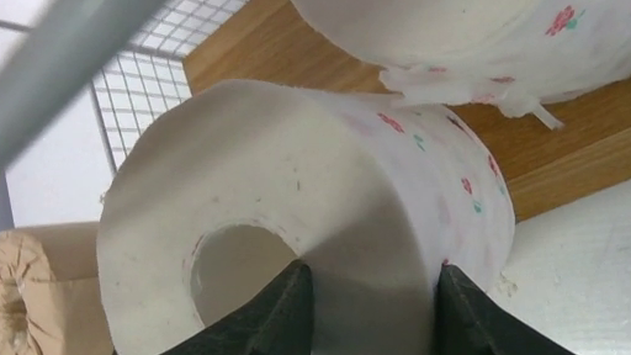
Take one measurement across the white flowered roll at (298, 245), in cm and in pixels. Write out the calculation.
True size ≈ 9.3 cm
Opposite edges: (140, 140), (431, 334)
Size in pixels = √((431 - 140)² + (334 - 140)²) = 350 px
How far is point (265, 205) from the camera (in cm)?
13.5
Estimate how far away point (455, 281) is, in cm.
12.3
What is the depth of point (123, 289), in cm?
15.7
